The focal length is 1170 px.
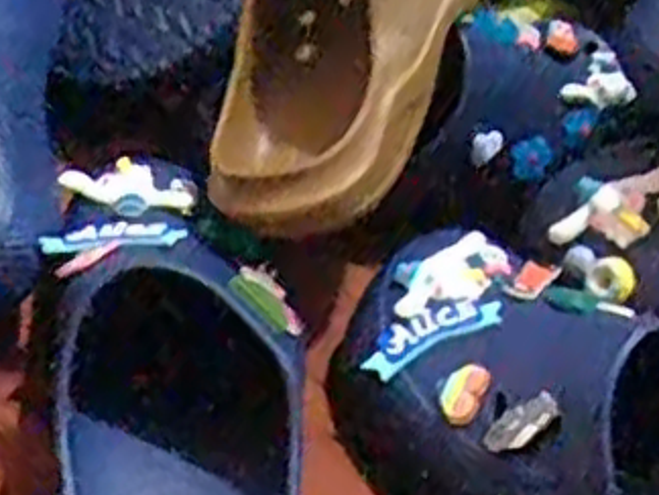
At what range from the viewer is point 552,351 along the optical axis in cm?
49.2

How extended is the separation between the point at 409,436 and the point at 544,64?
9.68 inches

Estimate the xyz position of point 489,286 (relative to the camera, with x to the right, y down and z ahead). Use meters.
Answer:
(0.072, 0.017, 0.529)

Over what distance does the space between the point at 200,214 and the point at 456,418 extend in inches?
6.26

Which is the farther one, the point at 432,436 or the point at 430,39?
the point at 430,39

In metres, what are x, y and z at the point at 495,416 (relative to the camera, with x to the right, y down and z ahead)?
(0.068, 0.069, 0.486)

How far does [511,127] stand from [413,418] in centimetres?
19.4

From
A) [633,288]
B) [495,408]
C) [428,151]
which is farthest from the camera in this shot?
[428,151]

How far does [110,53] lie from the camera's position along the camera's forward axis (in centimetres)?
63.2

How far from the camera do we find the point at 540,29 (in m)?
0.65

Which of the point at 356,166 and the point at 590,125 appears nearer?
the point at 356,166

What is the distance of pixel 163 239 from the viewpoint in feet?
1.66

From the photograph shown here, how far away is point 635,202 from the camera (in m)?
0.55

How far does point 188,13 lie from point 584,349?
0.943 feet

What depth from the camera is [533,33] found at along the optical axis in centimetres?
63.7

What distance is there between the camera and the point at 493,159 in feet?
2.03

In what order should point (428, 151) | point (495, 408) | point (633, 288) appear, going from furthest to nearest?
point (428, 151) → point (633, 288) → point (495, 408)

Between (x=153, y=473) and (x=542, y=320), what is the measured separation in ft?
0.57

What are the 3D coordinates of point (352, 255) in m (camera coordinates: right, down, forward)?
(0.012, 0.004, 0.621)

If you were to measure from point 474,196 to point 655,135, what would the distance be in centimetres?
9.9

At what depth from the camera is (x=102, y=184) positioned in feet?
1.84

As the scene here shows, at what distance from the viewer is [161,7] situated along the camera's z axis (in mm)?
636
